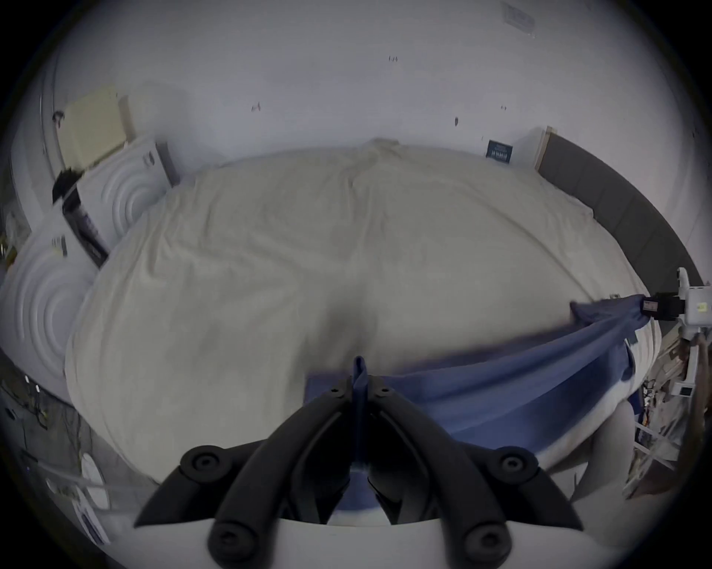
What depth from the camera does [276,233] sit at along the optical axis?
1.260 ft

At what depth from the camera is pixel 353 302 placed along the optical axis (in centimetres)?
29.2

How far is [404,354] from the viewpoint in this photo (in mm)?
247

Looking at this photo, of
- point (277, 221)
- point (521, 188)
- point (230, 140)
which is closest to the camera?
point (277, 221)

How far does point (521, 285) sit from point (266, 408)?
1.491ft

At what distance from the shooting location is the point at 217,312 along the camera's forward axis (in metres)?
0.28

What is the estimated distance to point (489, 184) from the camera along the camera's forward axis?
23.22 inches

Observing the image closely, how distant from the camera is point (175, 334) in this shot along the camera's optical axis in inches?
9.64

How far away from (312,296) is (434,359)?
0.607ft

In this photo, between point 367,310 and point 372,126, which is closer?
point 367,310

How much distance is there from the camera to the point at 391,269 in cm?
33.3

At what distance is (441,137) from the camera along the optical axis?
849mm

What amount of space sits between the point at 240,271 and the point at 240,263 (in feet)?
0.07

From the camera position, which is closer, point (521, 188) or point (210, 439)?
point (210, 439)

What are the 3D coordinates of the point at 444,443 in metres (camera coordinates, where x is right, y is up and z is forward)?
(0.028, -0.050, 0.051)

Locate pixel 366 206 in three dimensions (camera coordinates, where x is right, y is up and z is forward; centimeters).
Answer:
(2.2, 17.7, 45.0)

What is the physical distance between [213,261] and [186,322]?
13.2 centimetres

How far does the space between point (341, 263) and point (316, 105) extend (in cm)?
91.0

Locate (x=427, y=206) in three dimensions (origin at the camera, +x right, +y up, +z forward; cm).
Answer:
(17.0, 18.8, 46.3)

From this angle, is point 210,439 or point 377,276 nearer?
point 210,439

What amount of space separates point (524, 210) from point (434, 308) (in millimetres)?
521

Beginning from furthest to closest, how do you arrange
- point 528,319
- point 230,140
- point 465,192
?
1. point 230,140
2. point 465,192
3. point 528,319

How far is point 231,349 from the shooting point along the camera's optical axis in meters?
0.24
